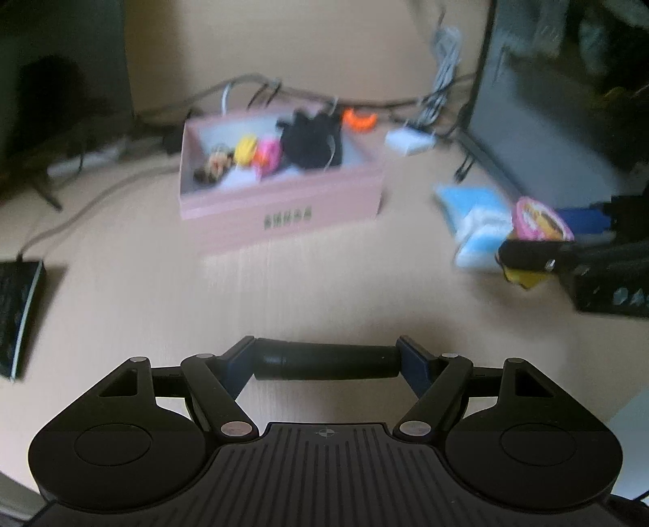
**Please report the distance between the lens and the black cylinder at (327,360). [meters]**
0.133 meters

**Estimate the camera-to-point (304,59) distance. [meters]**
0.403 meters

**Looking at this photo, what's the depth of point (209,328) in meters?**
0.230 meters

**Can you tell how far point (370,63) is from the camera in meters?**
0.418 meters

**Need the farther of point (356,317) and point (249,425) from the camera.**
Point (356,317)

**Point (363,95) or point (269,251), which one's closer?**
Point (269,251)

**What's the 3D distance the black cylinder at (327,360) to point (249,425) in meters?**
0.072 meters

